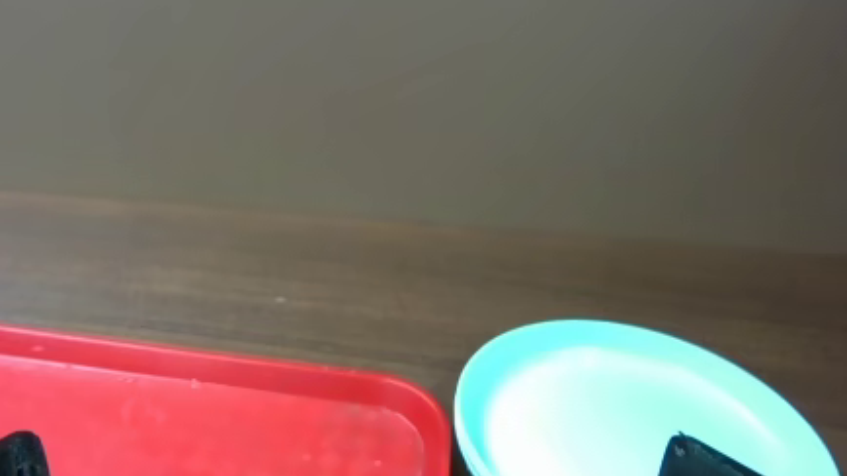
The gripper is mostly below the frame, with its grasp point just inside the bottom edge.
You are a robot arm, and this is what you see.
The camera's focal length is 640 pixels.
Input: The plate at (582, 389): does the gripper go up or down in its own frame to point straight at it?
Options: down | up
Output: down
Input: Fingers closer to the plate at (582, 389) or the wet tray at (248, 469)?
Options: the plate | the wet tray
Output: the wet tray
